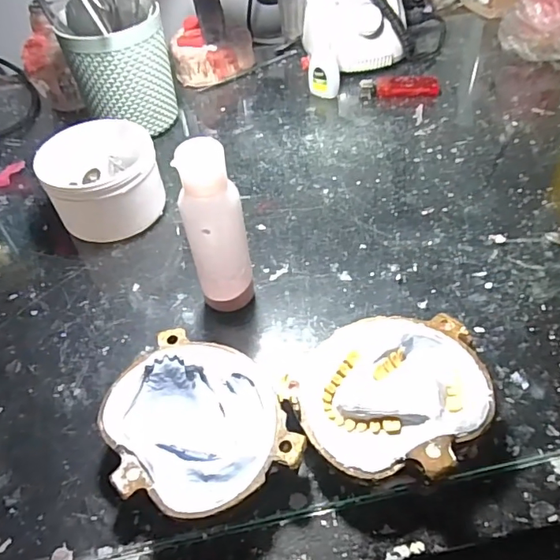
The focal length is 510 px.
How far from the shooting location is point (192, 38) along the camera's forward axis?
564 mm

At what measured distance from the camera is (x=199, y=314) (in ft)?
1.197

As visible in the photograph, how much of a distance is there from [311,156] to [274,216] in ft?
0.295

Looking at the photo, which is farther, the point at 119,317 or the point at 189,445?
the point at 119,317

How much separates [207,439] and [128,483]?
0.046 meters

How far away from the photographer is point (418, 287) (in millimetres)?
369

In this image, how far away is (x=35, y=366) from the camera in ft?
1.122

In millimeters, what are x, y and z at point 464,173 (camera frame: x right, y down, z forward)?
(164, -95, 454)

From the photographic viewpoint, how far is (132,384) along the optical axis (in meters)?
0.297

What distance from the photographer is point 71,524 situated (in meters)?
0.274

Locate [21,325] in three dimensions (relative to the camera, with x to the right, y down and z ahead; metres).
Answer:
(-0.188, 0.033, 0.367)

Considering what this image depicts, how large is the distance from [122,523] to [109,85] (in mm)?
372

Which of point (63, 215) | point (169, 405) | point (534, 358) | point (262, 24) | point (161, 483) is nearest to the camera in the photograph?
point (161, 483)

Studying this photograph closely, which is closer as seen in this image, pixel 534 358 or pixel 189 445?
pixel 189 445

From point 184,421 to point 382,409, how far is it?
11.1 cm

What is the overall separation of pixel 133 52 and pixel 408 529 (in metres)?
0.430

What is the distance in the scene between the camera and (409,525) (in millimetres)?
265

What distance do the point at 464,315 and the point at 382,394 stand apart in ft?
0.358

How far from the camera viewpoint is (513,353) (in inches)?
12.93

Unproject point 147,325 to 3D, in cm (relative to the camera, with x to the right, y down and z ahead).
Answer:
(-9.5, 3.3, 36.2)

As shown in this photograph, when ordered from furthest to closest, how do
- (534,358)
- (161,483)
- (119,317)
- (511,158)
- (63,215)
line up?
(511,158) > (63,215) > (119,317) > (534,358) > (161,483)

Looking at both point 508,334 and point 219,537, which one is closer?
point 219,537

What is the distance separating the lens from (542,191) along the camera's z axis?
1.411 ft
